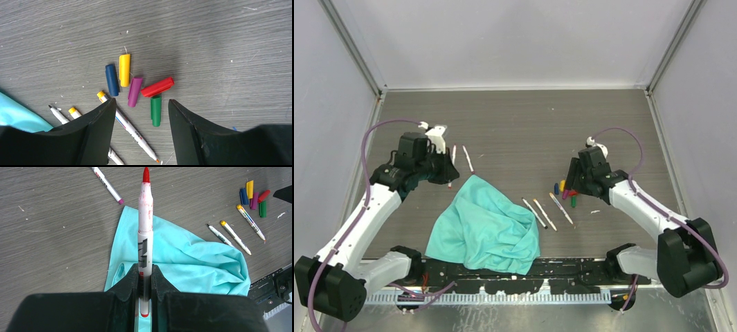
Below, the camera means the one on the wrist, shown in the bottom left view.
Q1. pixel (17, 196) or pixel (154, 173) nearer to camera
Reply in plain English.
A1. pixel (17, 196)

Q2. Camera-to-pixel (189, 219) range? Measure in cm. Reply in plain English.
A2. 32.7 centimeters from the camera.

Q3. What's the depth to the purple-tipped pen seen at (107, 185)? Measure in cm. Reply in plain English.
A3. Close to 26.5 centimeters.

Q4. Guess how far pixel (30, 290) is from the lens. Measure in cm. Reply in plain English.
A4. Its depth is about 25.5 centimeters.

